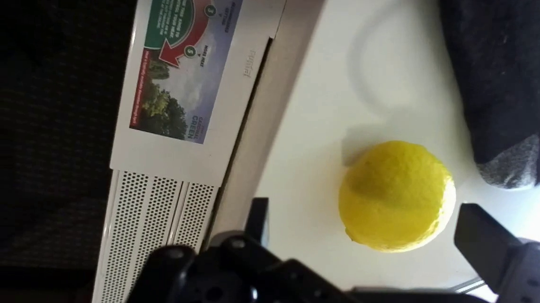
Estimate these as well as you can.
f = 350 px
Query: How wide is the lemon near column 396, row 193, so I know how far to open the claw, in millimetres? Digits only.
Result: 71
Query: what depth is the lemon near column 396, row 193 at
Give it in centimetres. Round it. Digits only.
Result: 20
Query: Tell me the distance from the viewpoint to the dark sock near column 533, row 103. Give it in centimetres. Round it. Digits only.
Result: 23
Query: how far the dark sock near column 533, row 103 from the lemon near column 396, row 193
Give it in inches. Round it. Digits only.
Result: 5
